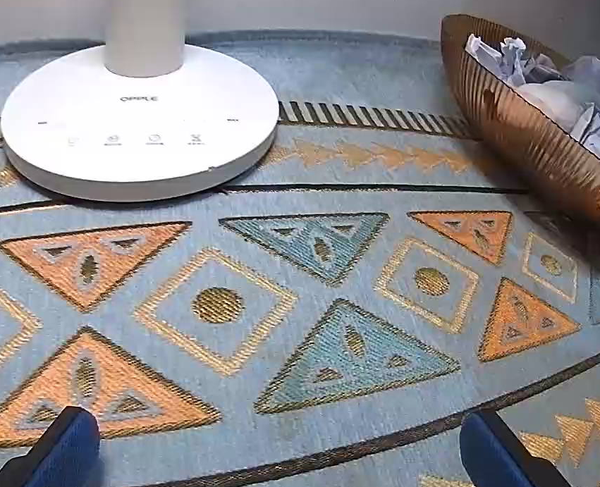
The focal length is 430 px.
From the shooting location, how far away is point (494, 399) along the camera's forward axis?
0.534ft

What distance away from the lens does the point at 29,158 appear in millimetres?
172

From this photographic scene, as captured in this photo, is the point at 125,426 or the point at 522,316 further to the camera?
the point at 522,316

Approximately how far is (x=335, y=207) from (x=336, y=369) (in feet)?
0.299

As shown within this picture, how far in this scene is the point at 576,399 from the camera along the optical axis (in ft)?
0.570

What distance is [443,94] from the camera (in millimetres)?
360

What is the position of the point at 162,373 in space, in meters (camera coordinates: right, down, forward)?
(-0.047, 0.044, 0.138)

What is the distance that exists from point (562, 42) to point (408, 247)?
1.327 feet

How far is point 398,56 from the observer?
359 millimetres

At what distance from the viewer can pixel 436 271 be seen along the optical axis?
20.7cm

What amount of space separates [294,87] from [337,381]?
0.219 m

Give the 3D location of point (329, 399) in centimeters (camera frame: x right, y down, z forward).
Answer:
(1.1, 5.5, 14.7)

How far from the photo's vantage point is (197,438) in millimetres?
126

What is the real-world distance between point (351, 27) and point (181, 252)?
0.891 feet

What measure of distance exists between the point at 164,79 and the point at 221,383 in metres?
0.185

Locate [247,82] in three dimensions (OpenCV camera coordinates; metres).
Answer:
(-0.031, -0.101, 0.257)

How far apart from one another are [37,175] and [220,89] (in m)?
0.117

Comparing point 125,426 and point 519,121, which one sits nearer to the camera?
point 125,426

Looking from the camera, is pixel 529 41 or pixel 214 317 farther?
pixel 529 41

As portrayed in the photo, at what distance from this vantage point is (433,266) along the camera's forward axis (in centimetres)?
20.9

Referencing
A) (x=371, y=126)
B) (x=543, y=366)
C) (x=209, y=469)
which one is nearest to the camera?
(x=209, y=469)

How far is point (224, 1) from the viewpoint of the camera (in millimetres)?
292

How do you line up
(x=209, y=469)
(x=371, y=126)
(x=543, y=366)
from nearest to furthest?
(x=209, y=469) < (x=543, y=366) < (x=371, y=126)
